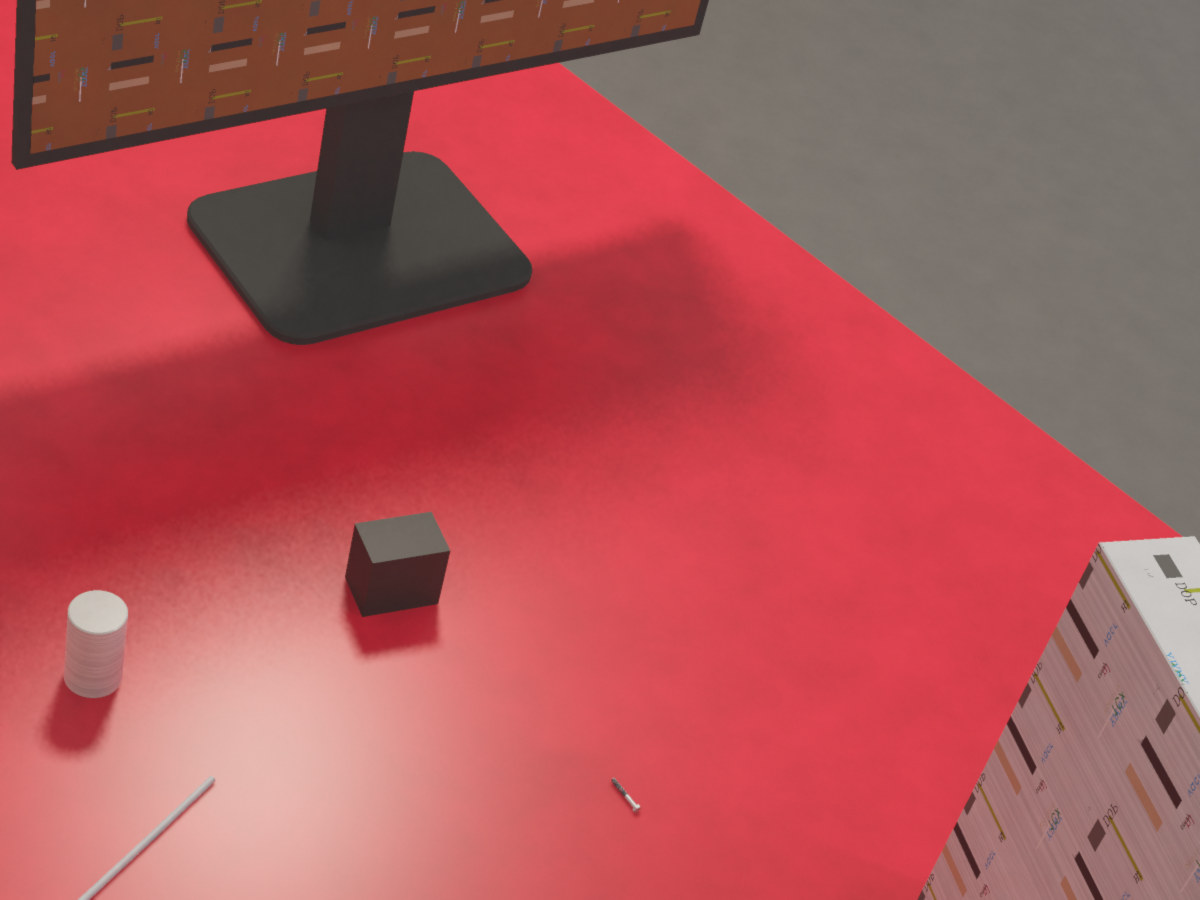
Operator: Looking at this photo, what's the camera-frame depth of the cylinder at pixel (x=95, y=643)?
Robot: Roughly 1.27 m from the viewpoint.
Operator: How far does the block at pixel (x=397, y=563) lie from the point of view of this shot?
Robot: 1.37 m, roughly.
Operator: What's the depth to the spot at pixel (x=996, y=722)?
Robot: It's roughly 1.44 m from the lens.
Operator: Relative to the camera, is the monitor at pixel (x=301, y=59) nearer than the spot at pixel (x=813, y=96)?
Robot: yes
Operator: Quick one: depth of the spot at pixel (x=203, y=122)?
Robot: 1.48 m from the camera.
